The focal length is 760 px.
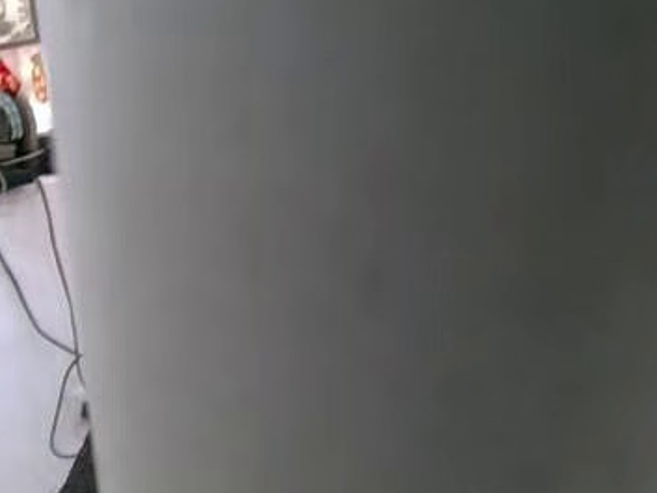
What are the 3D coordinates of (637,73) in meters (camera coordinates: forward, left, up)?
(0.045, -0.017, 0.009)

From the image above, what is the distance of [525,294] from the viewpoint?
0.048 meters

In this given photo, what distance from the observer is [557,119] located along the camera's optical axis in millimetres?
45

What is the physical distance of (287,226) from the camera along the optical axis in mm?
48

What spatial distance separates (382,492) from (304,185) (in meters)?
0.022

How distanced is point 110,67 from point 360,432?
0.095 ft

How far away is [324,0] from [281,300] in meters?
0.018

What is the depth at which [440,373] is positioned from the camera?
1.94 inches

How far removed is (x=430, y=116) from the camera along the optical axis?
45 millimetres

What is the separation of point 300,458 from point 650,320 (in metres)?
0.024

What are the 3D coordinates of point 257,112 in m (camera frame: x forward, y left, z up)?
(0.046, 0.004, 0.008)

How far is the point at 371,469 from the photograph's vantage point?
2.01 inches

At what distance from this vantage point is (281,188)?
0.047 metres

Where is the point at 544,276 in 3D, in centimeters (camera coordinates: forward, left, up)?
(4.7, -1.3, -0.2)

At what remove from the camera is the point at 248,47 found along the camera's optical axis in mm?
45

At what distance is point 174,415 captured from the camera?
53mm
